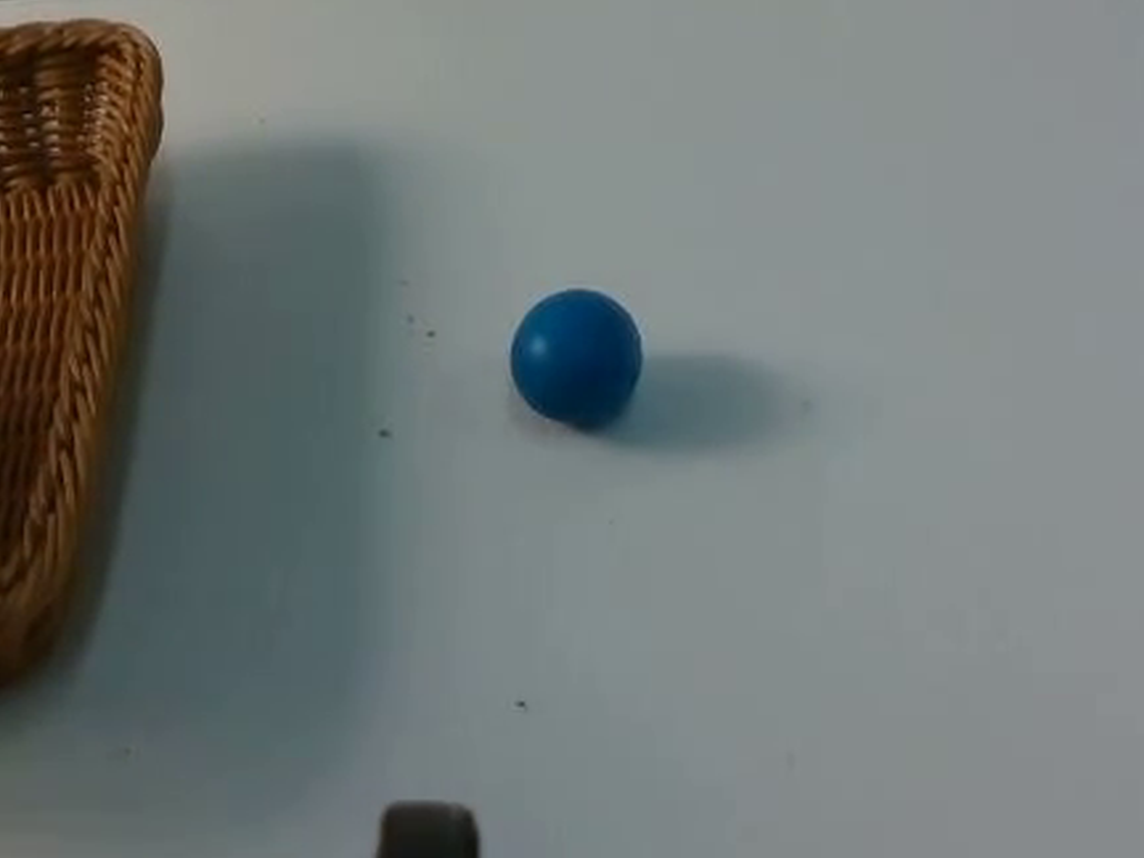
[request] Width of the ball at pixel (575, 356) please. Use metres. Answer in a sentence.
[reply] From the image, the width of the ball at pixel (575, 356) is estimated at 0.041 metres.
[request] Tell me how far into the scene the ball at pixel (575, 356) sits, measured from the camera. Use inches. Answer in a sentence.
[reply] The range from the camera to the ball at pixel (575, 356) is 20.0 inches.
